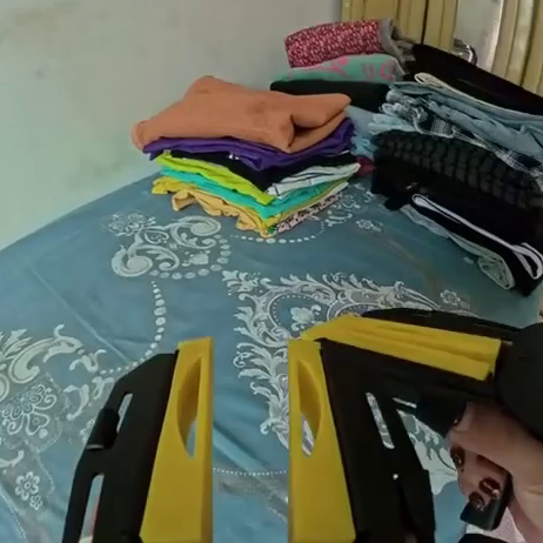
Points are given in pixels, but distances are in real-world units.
* **point 33,315–point 451,276 distance:** 108.8 cm
* **distant one of point 238,393, point 192,246:** Point 192,246
* **depth at point 320,160:** 92.6 cm
* **distance from camera to point 407,250:** 92.1 cm
* **farther from camera (point 260,535 vs point 451,276):** Point 451,276
* **point 33,315 distance to camera:** 66.3 cm
* **true distance point 320,160 to point 407,250:** 35.1 cm
